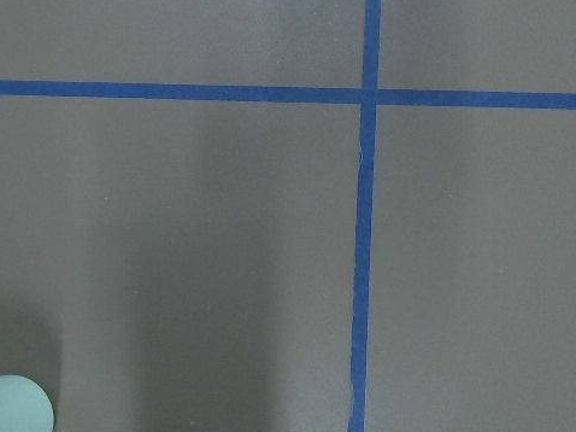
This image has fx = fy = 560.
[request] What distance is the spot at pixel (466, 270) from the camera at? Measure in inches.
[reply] 14.1
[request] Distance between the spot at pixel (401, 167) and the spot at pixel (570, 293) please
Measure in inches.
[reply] 5.2
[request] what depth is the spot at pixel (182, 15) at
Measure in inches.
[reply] 14.5
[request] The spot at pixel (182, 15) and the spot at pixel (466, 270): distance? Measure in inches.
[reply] 9.9
